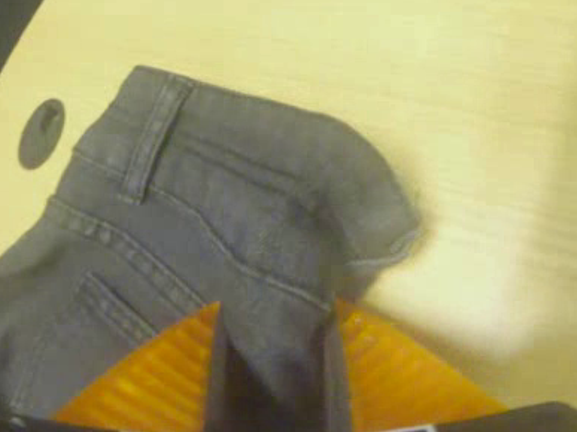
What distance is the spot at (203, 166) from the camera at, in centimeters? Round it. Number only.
17
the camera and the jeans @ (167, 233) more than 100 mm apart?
Yes
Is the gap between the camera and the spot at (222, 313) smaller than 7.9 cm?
No
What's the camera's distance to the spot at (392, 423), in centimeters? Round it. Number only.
9
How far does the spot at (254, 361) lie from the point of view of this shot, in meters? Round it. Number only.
0.13
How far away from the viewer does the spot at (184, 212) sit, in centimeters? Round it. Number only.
17
